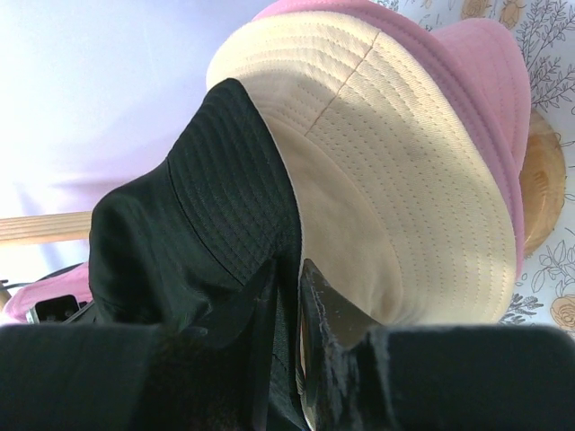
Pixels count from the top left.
Operator: What distance separates the spot at pixel x=318, y=263 from the camera? Use cm. Leave out the unit.
Robot: 14.3
Operator: In this photo, does the spot at pixel x=207, y=45 lie less than 20 cm from the point the shot was taken from? Answer yes or no.
Robot: No.
Operator: Please tell me the depth of the tan hat at pixel x=377, y=153 as seen from the camera. Use cm. Leave out the unit.
Robot: 14.6
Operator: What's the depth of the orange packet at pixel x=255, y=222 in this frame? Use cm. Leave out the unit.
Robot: No orange packet visible.
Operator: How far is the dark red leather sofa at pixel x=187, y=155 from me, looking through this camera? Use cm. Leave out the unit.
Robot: Can't see any dark red leather sofa.
